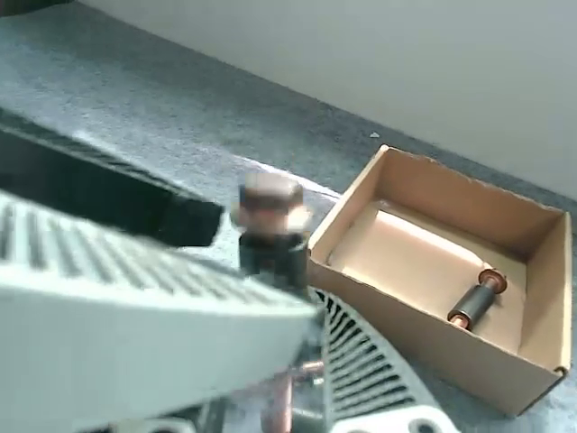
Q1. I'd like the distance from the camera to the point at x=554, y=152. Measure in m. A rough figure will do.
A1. Somewhere near 0.41 m.

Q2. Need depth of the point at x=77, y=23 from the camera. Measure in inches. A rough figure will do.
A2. Looks like 24 in.

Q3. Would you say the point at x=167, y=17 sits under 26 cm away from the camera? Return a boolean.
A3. false

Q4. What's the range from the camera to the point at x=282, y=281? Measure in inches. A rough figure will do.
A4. Around 4 in.

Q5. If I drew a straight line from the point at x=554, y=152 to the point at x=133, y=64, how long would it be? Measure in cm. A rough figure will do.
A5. About 50 cm.

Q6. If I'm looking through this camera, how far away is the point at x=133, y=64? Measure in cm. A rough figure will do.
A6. Estimated at 52 cm.

